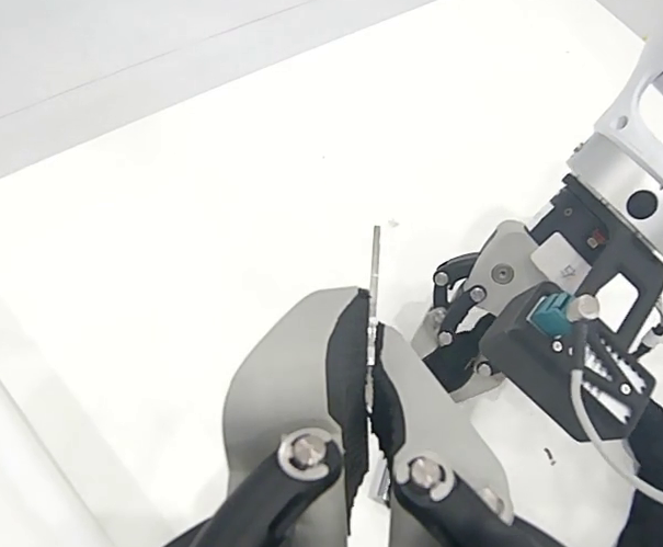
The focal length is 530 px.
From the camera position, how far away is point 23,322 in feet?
1.064

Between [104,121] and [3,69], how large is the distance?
0.262m

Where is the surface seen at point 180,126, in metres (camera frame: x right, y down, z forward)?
(-0.116, -0.112, 0.424)

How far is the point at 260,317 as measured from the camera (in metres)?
0.356

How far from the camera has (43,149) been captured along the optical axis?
1.158 metres

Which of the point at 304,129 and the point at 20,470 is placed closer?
the point at 20,470

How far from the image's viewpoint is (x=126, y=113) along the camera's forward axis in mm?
1234

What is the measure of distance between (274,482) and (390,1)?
5.823 feet

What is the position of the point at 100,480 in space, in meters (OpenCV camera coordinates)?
(-0.129, 0.115, 0.286)

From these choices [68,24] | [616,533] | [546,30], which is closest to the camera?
[616,533]

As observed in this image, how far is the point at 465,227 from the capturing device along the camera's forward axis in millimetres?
431

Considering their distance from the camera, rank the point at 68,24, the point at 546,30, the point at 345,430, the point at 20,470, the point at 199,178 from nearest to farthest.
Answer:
1. the point at 345,430
2. the point at 20,470
3. the point at 199,178
4. the point at 546,30
5. the point at 68,24

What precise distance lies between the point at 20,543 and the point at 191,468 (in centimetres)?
9.1

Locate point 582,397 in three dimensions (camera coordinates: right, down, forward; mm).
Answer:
(101, 49, 200)

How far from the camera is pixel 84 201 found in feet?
1.230

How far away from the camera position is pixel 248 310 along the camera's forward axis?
357 millimetres

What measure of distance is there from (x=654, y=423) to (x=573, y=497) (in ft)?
0.268

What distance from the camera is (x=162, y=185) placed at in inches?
15.53

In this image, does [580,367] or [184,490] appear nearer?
[580,367]

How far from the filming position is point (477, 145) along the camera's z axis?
0.485 meters

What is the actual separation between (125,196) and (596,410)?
1.080ft

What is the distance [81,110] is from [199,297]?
1049 mm

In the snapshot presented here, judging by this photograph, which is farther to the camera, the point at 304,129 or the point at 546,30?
the point at 546,30
